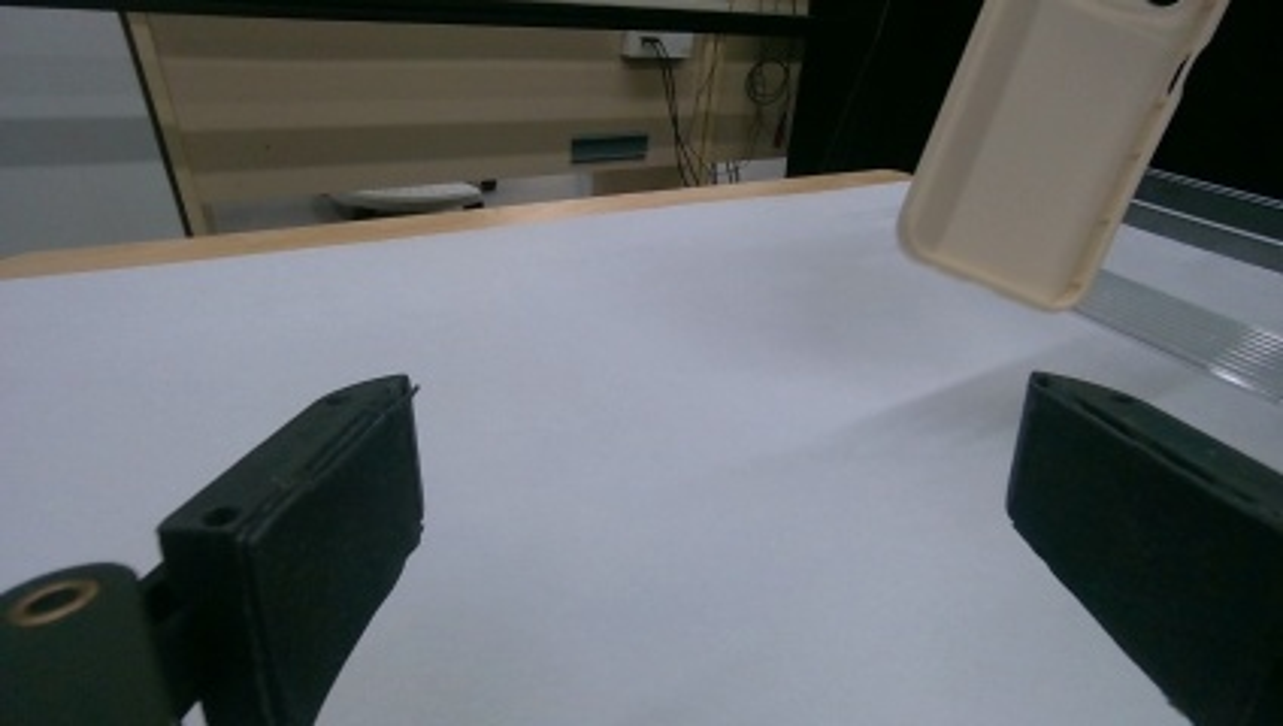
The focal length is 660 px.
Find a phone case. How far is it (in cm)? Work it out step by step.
Pixel: (1063, 98)
Opposite edges: (957, 73), (1145, 164)
Apparent size = sqrt((1145 - 957)^2 + (164 - 73)^2) = 209 px
Physical size: about 8.0 cm
Depth = focal length * physical size / apparent size = 660 * 8.0 / 209 = 25.3 cm
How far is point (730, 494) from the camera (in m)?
0.24
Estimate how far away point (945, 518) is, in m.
0.23
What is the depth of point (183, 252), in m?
0.42
